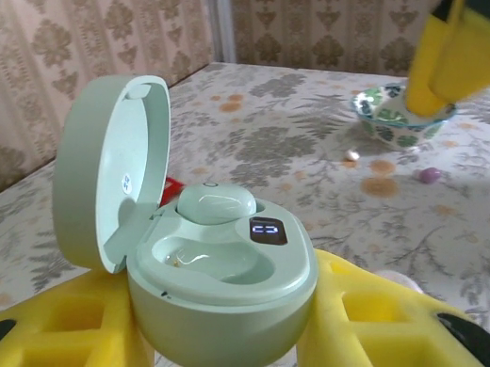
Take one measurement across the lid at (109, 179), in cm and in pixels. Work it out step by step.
Actual span ≈ 3.5 cm
Opposite edges: (97, 268), (123, 77)
Apparent span = √((123 − 97)² + (268 − 77)²) = 193 px
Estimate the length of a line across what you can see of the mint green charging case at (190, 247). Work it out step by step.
Actual span ≈ 5.6 cm
Opposite edges: (66, 120), (289, 348)
Apparent span = √((289 − 66)² + (348 − 120)²) = 319 px
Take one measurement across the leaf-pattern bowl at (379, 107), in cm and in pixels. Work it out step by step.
Actual span ≈ 11.3 cm
Opposite edges: (353, 98), (437, 132)
Apparent span = √((437 − 353)² + (132 − 98)²) = 91 px
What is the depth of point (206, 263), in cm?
7.4
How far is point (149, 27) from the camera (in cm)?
71.4
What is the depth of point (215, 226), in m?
0.089
